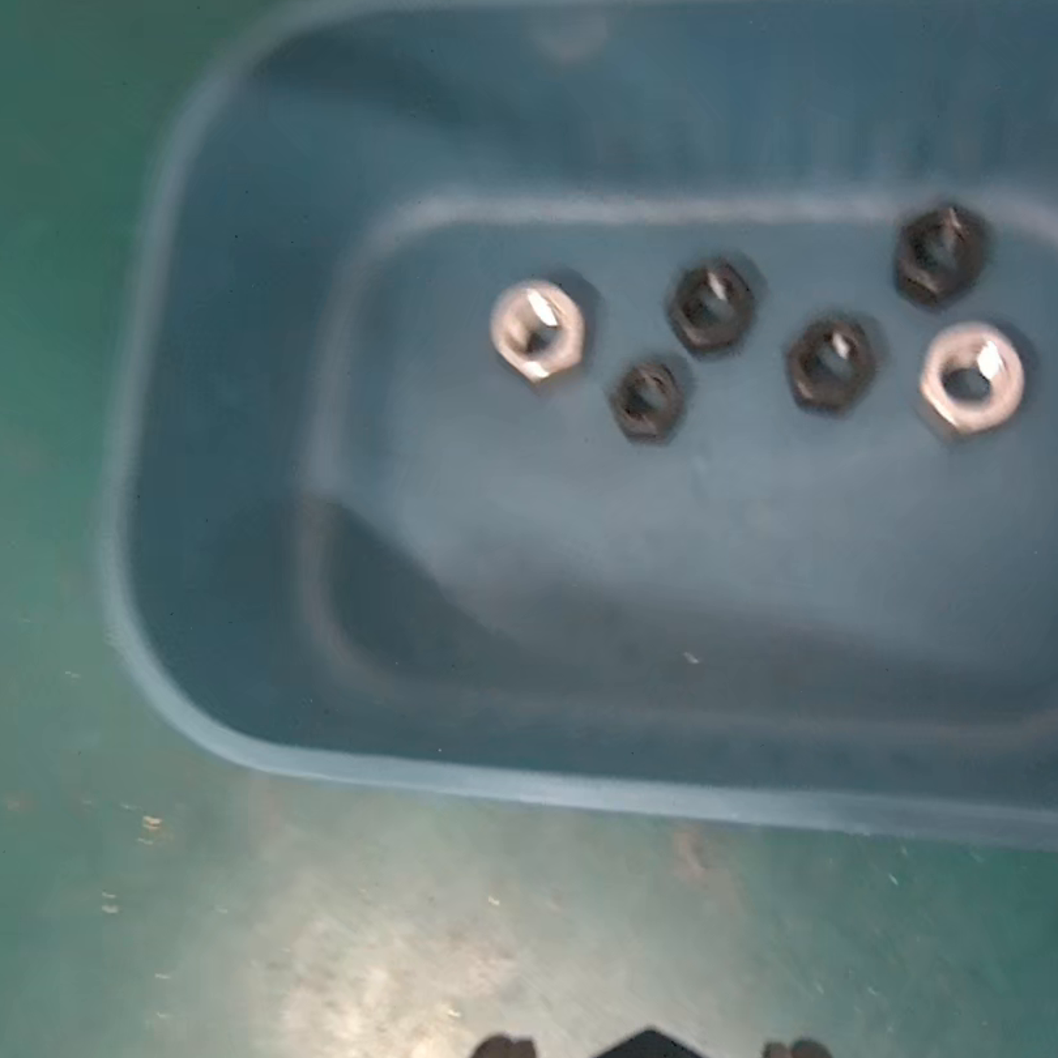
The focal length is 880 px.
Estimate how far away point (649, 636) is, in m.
0.230
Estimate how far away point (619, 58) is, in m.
0.198
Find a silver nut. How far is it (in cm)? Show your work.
Location: (538, 321)
Edges: (508, 288), (567, 371)
Apparent span = sqrt((567 - 508)^2 + (371 - 288)^2) = 102 px
Real span ≈ 2.7 cm
Depth = focal length * real span / apparent span = 880 * 2.7 / 102 = 23.3 cm
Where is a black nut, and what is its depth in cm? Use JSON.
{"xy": [938, 261], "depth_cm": 22.4}
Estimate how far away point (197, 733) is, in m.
0.184
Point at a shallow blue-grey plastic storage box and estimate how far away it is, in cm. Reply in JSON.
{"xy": [790, 615], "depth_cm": 22.7}
